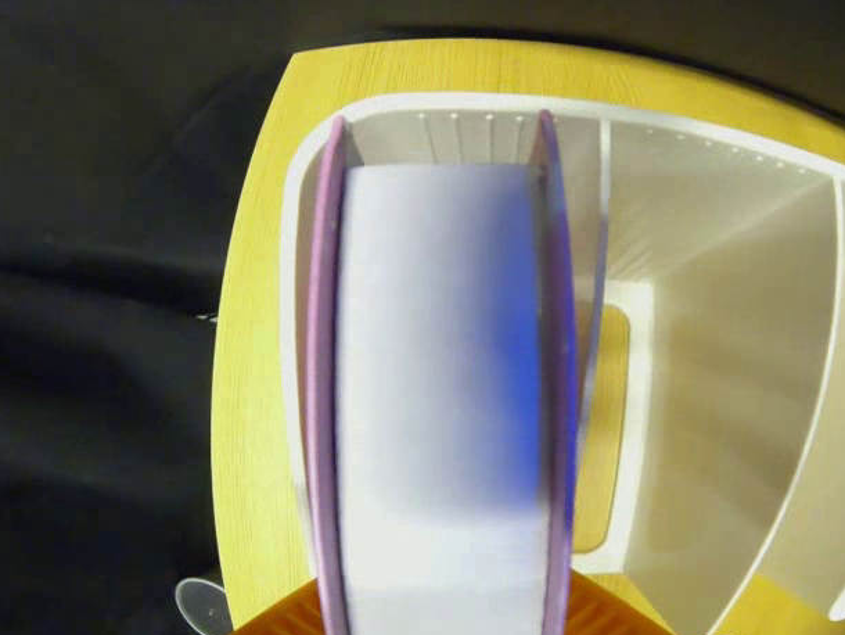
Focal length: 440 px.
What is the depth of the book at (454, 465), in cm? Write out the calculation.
Actual size ≈ 4.2 cm
Opposite edges: (305, 458), (575, 471)
Size in pixels = sqrt((575 - 305)^2 + (471 - 458)^2) = 270 px
Distance from the camera = focal length * actual size / size in pixels = 440 * 4.2 / 270 = 6.8 cm
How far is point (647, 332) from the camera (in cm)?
26.4
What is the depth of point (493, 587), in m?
0.065
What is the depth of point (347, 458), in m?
0.066
